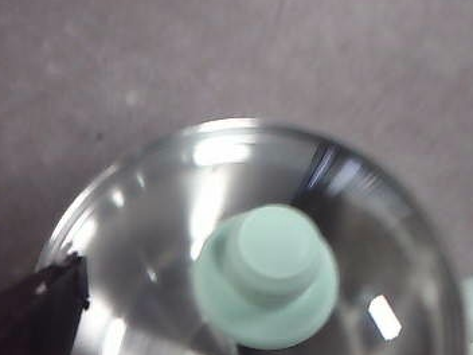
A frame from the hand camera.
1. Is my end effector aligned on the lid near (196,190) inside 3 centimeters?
nope
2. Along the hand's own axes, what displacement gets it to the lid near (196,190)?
4.3 centimeters to the left, then 4.5 centimeters down, then 12.4 centimeters forward
